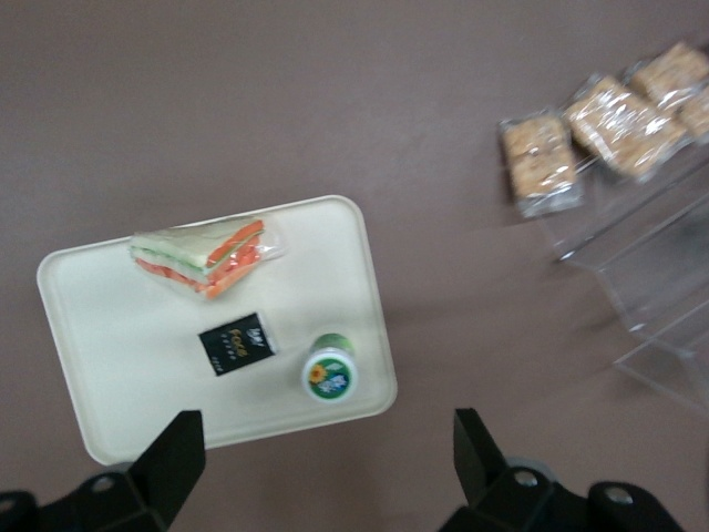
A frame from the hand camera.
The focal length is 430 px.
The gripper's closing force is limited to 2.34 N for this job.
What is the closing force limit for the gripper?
2.34 N
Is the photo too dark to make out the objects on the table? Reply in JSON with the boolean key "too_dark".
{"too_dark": false}
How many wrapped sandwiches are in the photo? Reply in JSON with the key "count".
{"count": 1}
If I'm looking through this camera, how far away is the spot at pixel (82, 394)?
51.5 cm
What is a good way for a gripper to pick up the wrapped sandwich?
Gently, without squashing it
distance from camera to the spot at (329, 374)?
42.8 cm
